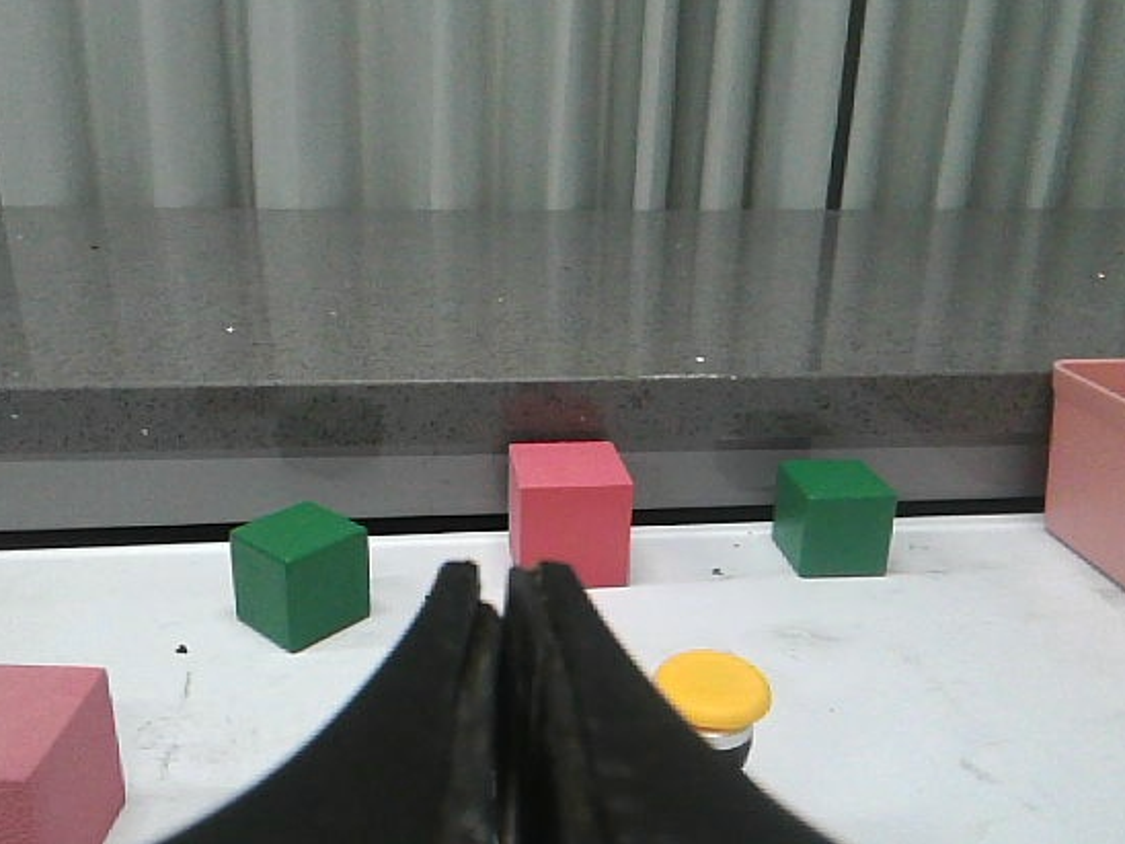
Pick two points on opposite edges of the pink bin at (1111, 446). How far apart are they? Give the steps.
Physical size ≈ 12.4 cm
Edge pixels: (1108, 360), (1108, 573)
Apparent size = 573 − 360 = 213 px
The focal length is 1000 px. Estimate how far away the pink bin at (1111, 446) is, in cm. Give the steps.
Depth = focal length × physical size ÷ apparent size = 1000 × 12.4 ÷ 213 = 58.2 cm
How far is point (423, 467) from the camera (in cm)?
58.4
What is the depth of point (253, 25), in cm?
108.2
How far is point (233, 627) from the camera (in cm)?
49.6
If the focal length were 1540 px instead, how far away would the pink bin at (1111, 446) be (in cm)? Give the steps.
Depth = focal length × physical size ÷ apparent size = 1540 × 12.4 ÷ 213 = 89.7 cm
